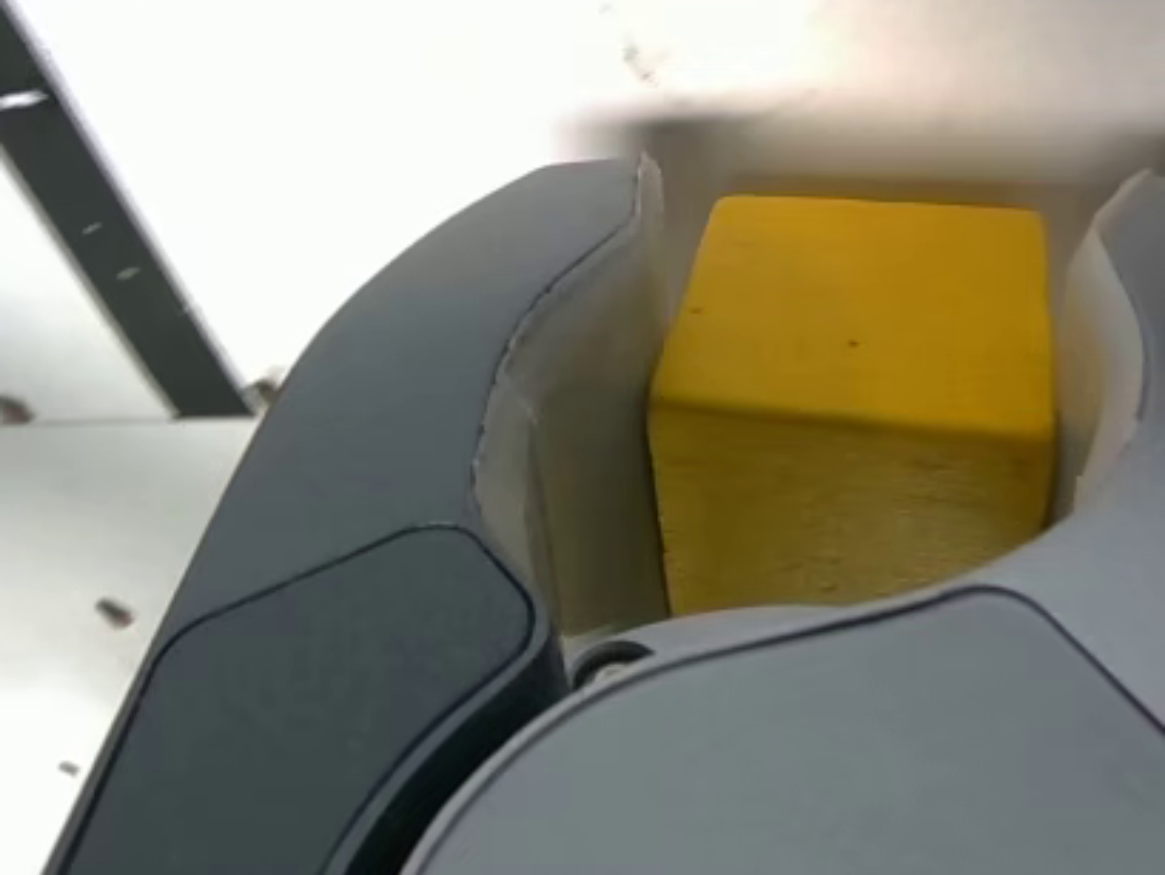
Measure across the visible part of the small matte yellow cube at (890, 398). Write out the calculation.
Physical span ~ 3.9 cm
Endpoints: (652, 408), (1050, 392)
Span in the image = sqrt((1050 - 652)**2 + (408 - 392)**2) = 398 px
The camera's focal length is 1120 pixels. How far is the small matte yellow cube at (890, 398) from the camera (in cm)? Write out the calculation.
Depth = focal length * physical span / span in the image = 1120 * 3.9 / 398 = 11.0 cm
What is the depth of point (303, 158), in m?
0.169
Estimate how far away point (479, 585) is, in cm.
7.2
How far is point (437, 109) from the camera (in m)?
0.158
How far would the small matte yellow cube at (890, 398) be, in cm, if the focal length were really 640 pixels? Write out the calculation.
Depth = focal length * physical span / span in the image = 640 * 3.9 / 398 = 6.3 cm
